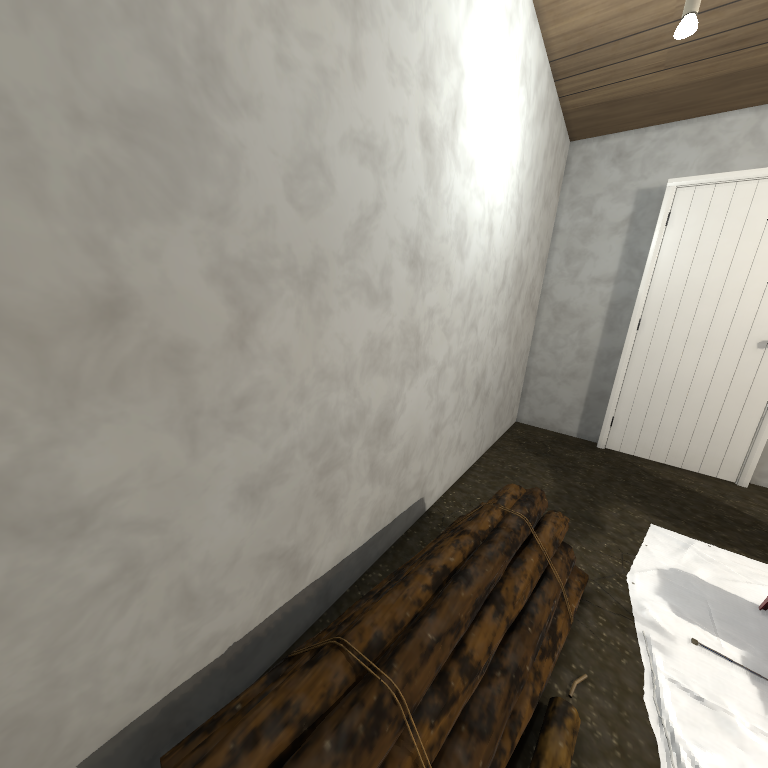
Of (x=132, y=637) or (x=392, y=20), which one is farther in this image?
(x=392, y=20)

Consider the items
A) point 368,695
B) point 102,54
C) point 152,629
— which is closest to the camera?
point 102,54

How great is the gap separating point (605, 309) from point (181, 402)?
3086mm

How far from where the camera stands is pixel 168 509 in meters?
0.603

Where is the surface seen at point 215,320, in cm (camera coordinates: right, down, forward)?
(-32.1, -12.1, 60.1)

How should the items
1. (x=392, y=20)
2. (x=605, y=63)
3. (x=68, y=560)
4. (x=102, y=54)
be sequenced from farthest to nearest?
(x=605, y=63) → (x=392, y=20) → (x=68, y=560) → (x=102, y=54)

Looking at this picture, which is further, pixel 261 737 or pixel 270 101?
pixel 270 101

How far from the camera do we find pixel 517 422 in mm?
3174

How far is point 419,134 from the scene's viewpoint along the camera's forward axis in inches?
38.65

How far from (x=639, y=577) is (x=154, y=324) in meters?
1.949

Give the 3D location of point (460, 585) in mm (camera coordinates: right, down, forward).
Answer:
(200, 526, 824)

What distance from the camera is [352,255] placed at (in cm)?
85.7

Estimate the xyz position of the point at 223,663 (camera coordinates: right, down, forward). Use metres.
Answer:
(-0.402, 0.700, 0.791)

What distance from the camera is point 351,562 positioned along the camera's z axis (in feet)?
3.894

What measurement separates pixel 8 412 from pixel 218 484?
34.7cm

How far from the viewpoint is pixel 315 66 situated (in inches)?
25.86

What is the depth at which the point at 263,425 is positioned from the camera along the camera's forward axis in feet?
2.423

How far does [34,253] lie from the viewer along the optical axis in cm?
40.2

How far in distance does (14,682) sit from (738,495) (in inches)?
132.49

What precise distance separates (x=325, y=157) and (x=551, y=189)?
95.33 inches

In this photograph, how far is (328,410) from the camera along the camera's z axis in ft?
2.981

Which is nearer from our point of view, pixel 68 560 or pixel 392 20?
pixel 68 560

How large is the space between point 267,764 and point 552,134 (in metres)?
3.116
